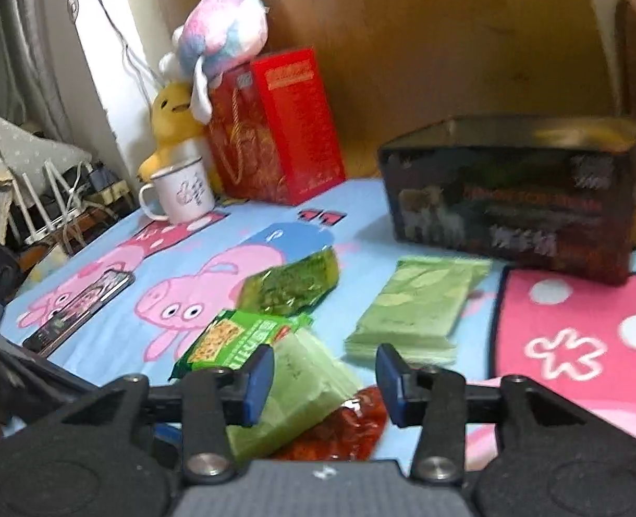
Weighing pixel (97, 410) against pixel (339, 26) for camera distance, the nearer is pixel (97, 410).
Relative to the camera, pixel (351, 59) is deeper than pixel (565, 284) by 253 mm.
Pixel (306, 103) is at a depth of 470 mm.
Between pixel (314, 302) and pixel (203, 260), the one closer to the camera is pixel (314, 302).
The real-world distance between pixel (203, 260) and pixel (97, 410) is approximately 353 mm.
